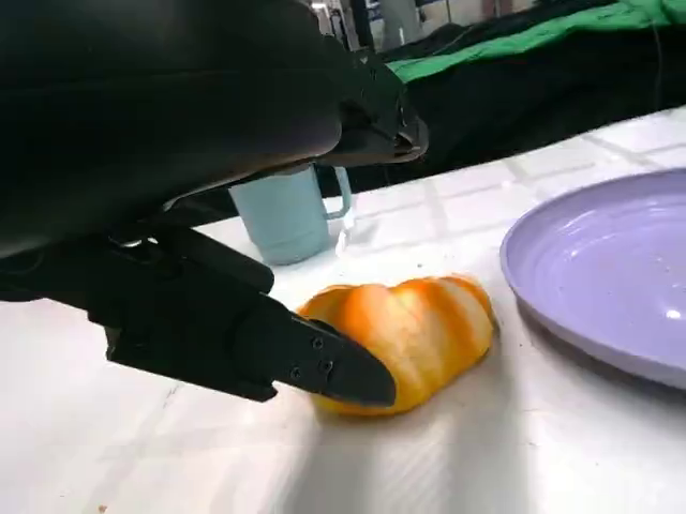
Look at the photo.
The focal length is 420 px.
[request] What's nearer the camera in this picture, the mug @ 289,214 or the roll @ 418,327?
[reply] the roll
[request] I want to know how far the surface at 6,371 is from the camera.
[reply] about 34.5 cm
[request] Work out whether the surface at 310,429 or the surface at 206,396 is the more distant one.
[reply] the surface at 206,396
[request] how far between the mug @ 289,214 and the roll @ 418,327
[reply] about 20.7 cm
